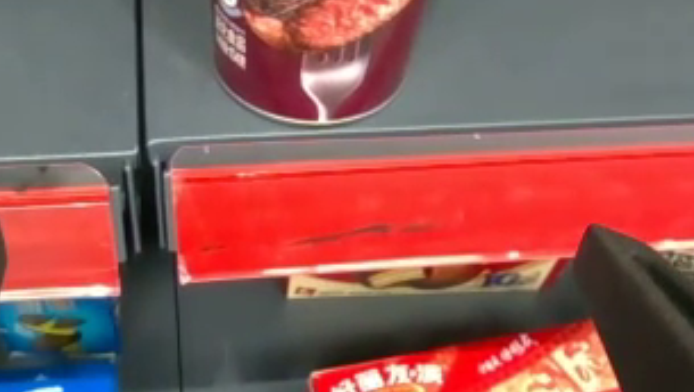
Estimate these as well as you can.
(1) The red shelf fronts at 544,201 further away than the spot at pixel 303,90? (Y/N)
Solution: Y
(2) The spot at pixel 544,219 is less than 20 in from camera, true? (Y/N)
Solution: Y
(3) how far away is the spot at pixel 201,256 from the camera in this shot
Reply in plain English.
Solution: Looking through the camera, the spot at pixel 201,256 is about 26 cm away.
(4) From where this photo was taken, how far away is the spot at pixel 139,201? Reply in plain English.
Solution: The distance between the lens and the spot at pixel 139,201 is 25 cm.
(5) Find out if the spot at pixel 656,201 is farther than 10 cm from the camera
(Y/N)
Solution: Y
